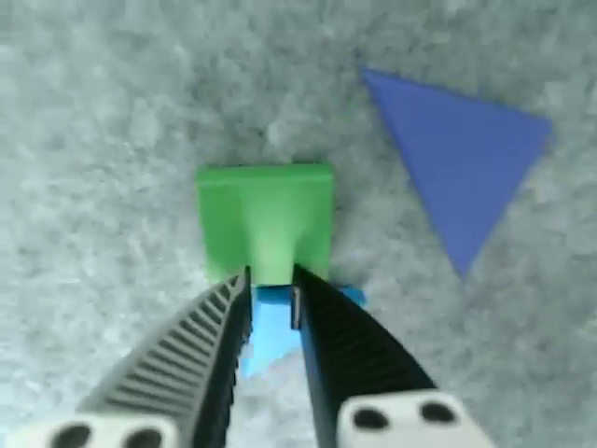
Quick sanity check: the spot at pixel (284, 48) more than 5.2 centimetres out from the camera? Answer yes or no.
Yes
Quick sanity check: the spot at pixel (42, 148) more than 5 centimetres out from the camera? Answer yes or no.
Yes
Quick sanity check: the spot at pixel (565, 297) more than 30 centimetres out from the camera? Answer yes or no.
No
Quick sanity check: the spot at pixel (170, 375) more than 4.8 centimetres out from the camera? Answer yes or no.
Yes
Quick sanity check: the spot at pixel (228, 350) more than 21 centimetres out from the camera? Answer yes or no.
No
